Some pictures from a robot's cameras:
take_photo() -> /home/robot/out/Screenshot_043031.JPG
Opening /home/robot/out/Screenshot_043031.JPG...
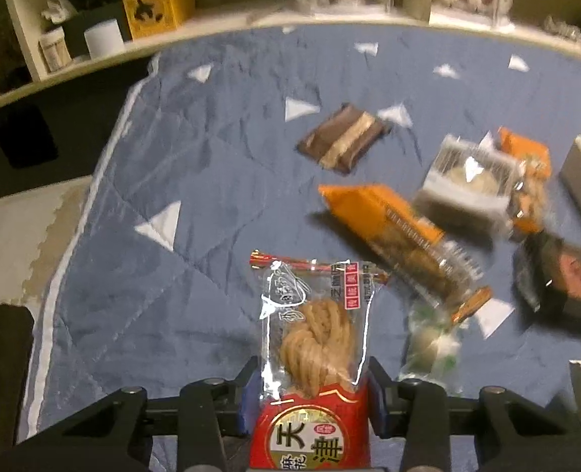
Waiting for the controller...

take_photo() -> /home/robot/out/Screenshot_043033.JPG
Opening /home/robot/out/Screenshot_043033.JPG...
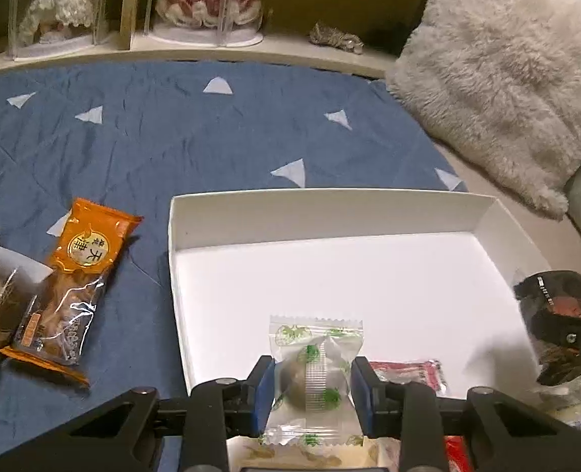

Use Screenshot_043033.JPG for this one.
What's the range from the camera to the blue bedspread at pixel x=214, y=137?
~0.373 metres
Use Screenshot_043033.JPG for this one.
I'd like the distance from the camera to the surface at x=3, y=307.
~0.172 metres
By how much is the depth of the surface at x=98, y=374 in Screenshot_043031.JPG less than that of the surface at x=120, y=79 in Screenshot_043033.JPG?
0.208 metres
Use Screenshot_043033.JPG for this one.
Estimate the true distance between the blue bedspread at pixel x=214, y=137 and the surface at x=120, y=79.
~0.170 metres
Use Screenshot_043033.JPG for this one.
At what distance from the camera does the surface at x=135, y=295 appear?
~0.243 metres
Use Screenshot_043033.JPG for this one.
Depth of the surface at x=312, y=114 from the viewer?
~0.447 metres
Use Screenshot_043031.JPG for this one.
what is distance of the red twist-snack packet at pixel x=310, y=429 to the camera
~0.117 metres
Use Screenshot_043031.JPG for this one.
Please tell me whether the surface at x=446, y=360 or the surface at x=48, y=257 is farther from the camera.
the surface at x=48, y=257
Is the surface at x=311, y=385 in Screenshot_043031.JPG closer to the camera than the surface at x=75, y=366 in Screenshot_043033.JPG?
yes
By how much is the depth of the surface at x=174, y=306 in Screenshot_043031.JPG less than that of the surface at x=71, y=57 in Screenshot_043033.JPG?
0.198 metres
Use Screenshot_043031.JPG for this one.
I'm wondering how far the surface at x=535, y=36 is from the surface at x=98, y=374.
~0.848 metres
